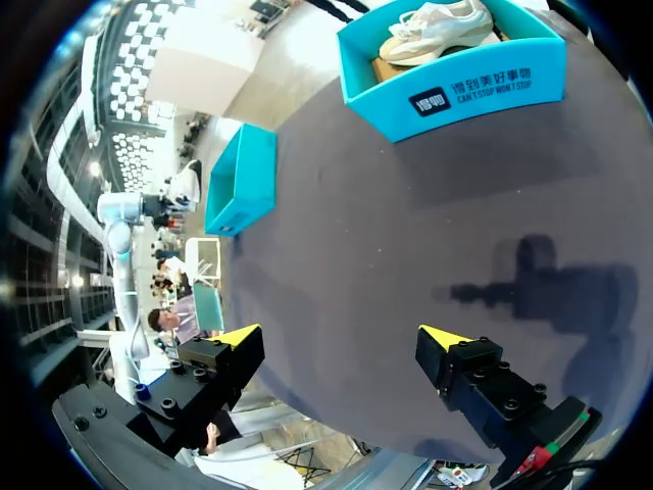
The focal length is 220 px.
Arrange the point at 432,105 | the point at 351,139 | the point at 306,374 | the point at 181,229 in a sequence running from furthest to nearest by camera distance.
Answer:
the point at 181,229 > the point at 306,374 > the point at 351,139 > the point at 432,105

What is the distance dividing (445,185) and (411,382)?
1.127 feet

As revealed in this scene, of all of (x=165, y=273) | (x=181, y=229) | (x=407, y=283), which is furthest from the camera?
(x=181, y=229)

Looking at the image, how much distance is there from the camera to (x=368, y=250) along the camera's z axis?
399 millimetres

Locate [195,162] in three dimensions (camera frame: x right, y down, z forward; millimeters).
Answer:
(-424, -258, 484)

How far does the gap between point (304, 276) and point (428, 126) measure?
426mm

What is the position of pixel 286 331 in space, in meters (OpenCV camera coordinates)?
(-0.155, 0.228, 0.568)

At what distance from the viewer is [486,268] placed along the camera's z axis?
0.258 meters

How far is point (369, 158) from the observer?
40.4 cm

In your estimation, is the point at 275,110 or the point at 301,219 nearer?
the point at 301,219

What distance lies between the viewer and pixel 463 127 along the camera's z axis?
10.81 inches

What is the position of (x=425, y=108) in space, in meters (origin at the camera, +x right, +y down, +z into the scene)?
(0.132, -0.221, 0.261)

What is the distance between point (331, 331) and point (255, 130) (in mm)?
668

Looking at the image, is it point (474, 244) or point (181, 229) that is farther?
point (181, 229)

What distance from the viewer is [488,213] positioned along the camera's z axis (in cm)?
25.8

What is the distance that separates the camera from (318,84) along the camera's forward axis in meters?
1.838

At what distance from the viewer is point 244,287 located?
765 mm

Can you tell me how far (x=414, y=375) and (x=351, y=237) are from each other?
0.291 metres

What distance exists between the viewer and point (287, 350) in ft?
1.849

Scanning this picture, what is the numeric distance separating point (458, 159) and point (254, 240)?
0.660 m

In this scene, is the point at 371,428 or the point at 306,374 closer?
the point at 371,428

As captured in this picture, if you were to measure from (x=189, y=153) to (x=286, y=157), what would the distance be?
7643 mm

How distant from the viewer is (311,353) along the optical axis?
0.493 m
